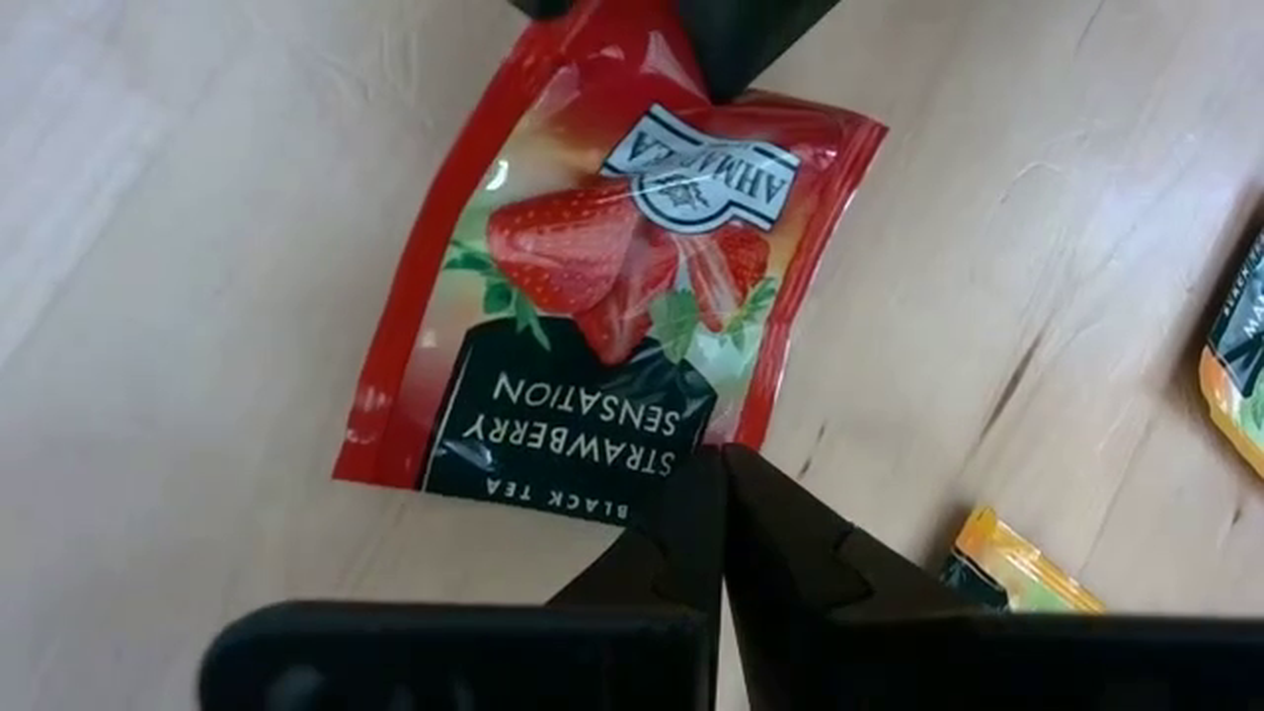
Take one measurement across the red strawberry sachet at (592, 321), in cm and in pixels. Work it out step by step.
Real size ≈ 8.1 cm
Opposite edges: (519, 505), (694, 67)
Size in pixels = √((694 − 519)² + (505 − 67)²) = 472 px
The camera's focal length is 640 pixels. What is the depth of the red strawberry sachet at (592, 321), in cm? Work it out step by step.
Depth = focal length × real size ÷ size in pixels = 640 × 8.1 ÷ 472 = 11.0 cm
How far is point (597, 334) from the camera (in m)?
0.11
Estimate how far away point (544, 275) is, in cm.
10.8
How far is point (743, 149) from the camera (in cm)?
11.3
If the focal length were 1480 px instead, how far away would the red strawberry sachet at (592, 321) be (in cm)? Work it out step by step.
Depth = focal length × real size ÷ size in pixels = 1480 × 8.1 ÷ 472 = 25.4 cm
